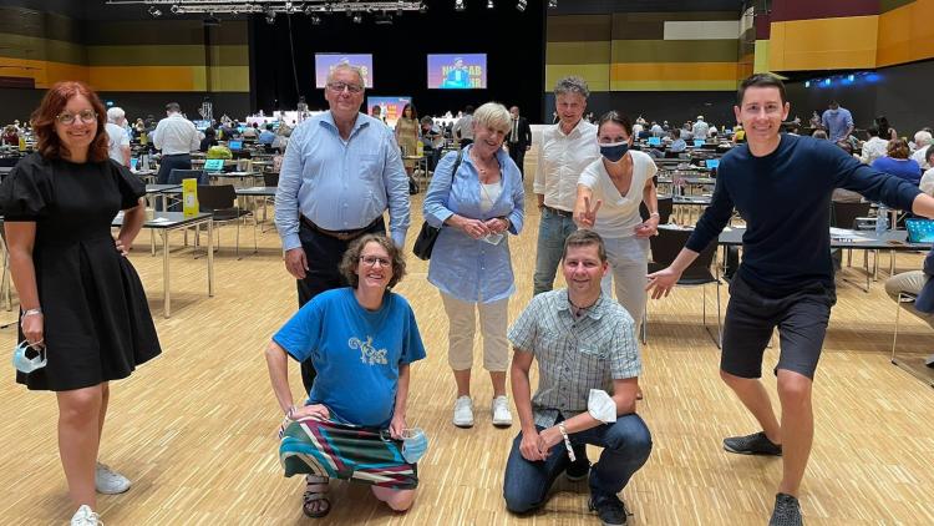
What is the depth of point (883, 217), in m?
6.082
